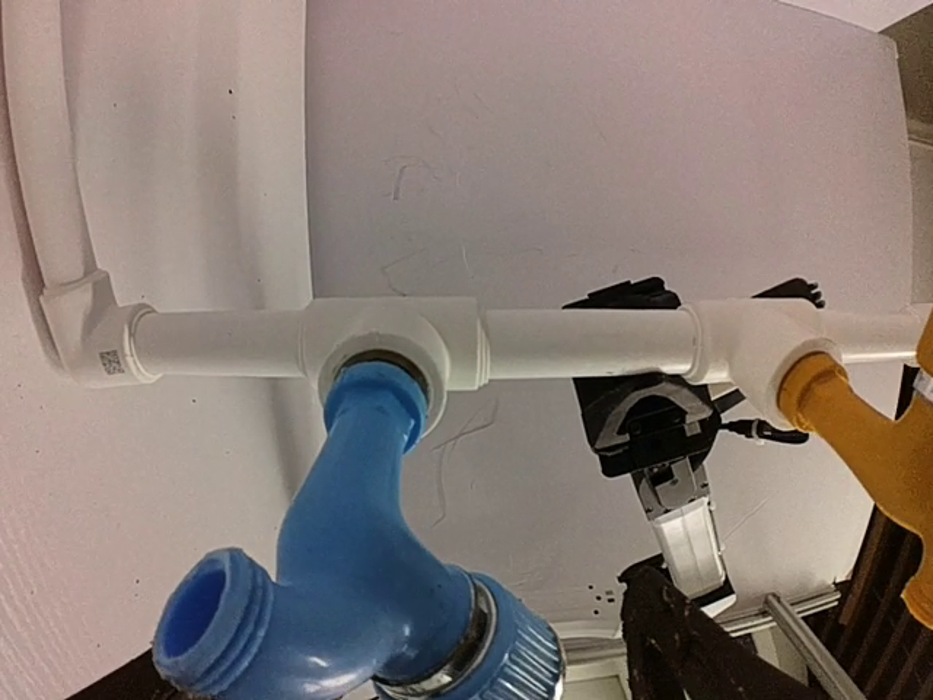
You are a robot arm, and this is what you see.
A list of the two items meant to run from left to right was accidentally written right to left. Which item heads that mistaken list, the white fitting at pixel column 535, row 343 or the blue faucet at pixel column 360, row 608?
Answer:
The white fitting
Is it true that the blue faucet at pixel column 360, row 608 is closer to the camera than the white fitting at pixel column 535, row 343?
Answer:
Yes
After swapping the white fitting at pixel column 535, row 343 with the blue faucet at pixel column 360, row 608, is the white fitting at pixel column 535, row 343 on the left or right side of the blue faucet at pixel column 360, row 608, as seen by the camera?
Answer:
Left
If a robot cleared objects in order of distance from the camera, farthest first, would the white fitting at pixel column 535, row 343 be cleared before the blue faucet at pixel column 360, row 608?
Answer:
Yes
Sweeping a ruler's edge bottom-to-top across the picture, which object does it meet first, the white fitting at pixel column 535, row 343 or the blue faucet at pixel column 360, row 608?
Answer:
The blue faucet
